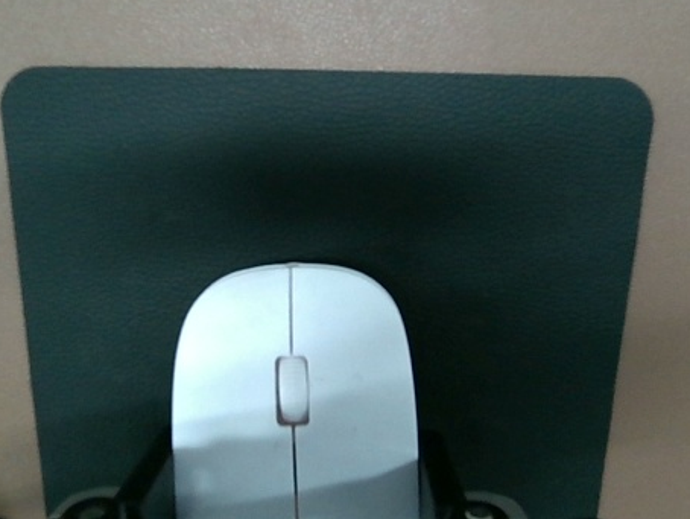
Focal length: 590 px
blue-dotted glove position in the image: Not in this picture.
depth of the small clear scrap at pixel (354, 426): Can't see any small clear scrap.
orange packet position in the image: Not in the image.
camera depth of the spot at pixel (215, 203): 15 cm.
